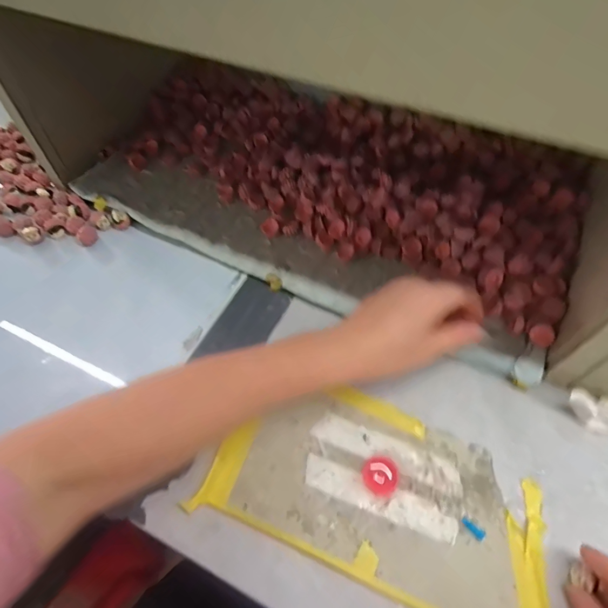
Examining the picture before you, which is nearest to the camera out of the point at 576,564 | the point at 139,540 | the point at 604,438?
the point at 576,564

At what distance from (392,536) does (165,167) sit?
0.473 meters

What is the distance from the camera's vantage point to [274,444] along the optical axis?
32.1 cm

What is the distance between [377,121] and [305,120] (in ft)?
0.327

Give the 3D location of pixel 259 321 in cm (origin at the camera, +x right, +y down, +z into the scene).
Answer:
(-4.4, 1.7, 38.9)

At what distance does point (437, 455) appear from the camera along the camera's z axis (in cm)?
31.6

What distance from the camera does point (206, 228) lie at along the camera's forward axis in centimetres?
44.7

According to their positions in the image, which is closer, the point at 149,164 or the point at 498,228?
the point at 498,228

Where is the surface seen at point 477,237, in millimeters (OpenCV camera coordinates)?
(166, -63, 381)

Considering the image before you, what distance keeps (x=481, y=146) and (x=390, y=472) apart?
1.292 feet

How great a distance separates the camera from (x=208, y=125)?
1.734ft

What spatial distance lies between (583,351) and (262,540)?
11.03 inches

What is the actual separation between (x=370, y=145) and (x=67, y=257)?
14.78 inches

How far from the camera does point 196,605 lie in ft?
1.494

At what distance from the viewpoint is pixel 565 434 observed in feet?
1.082

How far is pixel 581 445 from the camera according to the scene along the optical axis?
1.065ft

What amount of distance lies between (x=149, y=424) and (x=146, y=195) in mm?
329

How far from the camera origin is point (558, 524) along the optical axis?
291 millimetres

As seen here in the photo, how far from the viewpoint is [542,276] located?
36.3cm

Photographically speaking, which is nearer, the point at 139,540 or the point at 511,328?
the point at 511,328

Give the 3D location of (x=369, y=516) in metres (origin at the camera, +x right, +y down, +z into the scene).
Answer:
(0.048, 0.157, 0.294)

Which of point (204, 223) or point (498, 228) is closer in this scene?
point (498, 228)

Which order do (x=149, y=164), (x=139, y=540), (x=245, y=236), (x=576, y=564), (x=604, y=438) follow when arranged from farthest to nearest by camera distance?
(x=139, y=540) → (x=149, y=164) → (x=245, y=236) → (x=604, y=438) → (x=576, y=564)
